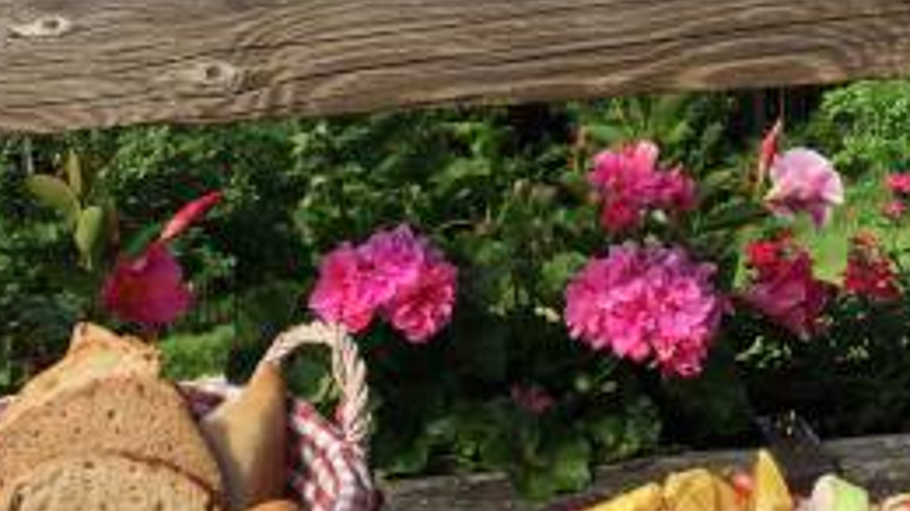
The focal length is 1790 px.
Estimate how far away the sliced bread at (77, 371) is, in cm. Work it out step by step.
Opposite edges: (0, 417), (161, 368)
True size ≈ 13.8 cm
Size in pixels = √((161 - 0)² + (417 - 368)²) = 168 px
Distance = focal length · true size / size in pixels = 1790 · 13.8 / 168 = 147.0 cm
